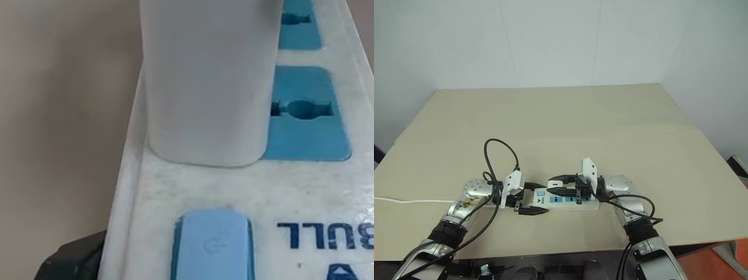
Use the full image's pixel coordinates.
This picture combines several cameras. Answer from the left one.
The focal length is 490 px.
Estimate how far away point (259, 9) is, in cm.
7.2
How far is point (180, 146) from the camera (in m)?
0.093
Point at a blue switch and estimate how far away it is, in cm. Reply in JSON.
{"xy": [211, 263], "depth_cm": 7.6}
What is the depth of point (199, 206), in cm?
8.8
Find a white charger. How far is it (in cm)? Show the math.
Position in the image: (209, 29)
Opposite edges: (142, 39), (278, 39)
Apparent size = 278 - 142 = 136 px
True size ~ 2.2 cm
Depth = focal length * true size / apparent size = 490 * 2.2 / 136 = 7.9 cm
